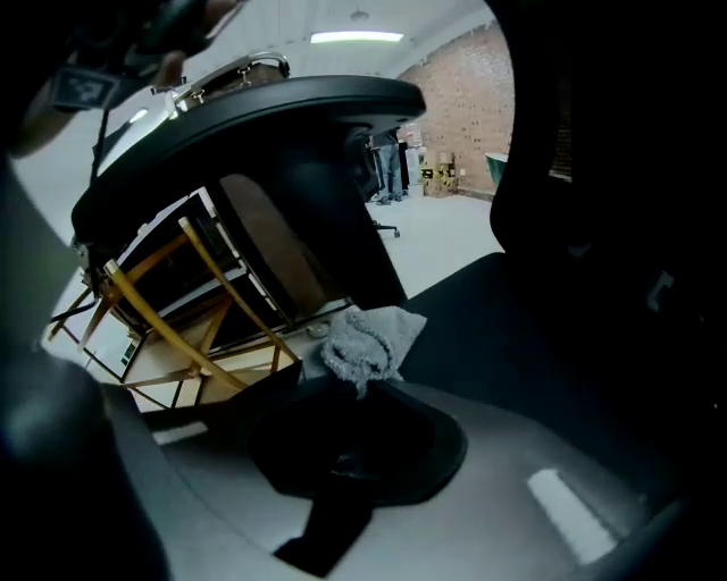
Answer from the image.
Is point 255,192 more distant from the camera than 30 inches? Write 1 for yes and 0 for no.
0
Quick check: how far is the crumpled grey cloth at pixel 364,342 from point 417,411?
about 2.0 inches
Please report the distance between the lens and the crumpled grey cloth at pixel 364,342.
about 4.1 inches
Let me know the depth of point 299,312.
about 26.1 inches
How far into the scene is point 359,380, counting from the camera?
about 3.8 inches
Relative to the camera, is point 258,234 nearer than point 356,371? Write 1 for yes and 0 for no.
0
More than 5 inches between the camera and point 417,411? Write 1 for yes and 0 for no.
0
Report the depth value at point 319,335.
about 29.8 inches
